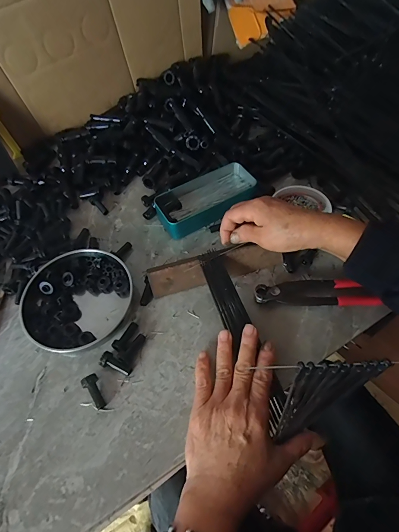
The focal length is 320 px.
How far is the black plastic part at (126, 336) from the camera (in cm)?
38.8
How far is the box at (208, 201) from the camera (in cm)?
49.0
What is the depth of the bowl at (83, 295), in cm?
41.3
